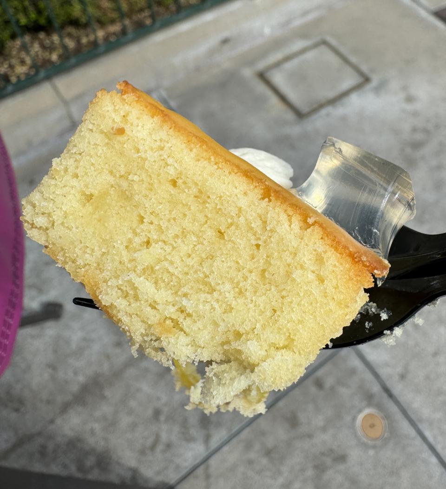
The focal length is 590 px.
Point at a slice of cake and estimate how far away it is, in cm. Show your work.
Position in the image: (196, 252)
Endpoints: (66, 150), (323, 345)
Apparent span = sqrt((323 - 66)^2 + (345 - 150)^2) = 323 px
Real span ≈ 5.8 cm
Distance = focal length * real span / apparent span = 590 * 5.8 / 323 = 10.6 cm
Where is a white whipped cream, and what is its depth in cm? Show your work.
Position in the image: (267, 164)
Endpoints: (229, 150), (292, 183)
Apparent span = sqrt((292 - 229)^2 + (183 - 150)^2) = 71 px
Real span ≈ 1.5 cm
Distance = focal length * real span / apparent span = 590 * 1.5 / 71 = 12.5 cm
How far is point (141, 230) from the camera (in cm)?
10.9
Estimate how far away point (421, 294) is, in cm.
11.5
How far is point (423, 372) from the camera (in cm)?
17.6
